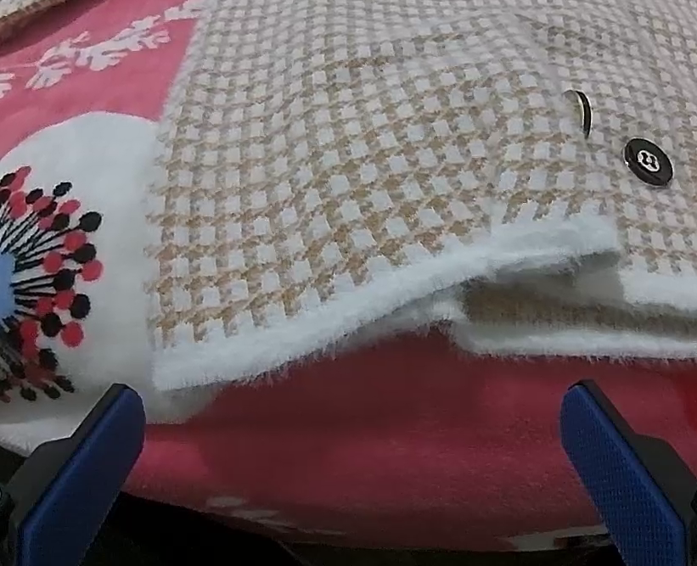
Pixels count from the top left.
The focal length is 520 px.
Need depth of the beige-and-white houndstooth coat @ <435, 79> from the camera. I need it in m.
0.216 m
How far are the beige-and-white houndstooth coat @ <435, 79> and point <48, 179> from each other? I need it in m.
0.195 m
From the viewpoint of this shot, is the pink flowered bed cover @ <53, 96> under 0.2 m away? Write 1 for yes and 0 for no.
0
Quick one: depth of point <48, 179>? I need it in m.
0.230 m
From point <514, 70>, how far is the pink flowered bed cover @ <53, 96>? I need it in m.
0.264 m
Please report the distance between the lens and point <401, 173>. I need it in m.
0.194 m
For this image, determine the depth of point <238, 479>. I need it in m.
0.214 m
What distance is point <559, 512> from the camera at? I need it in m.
0.208 m
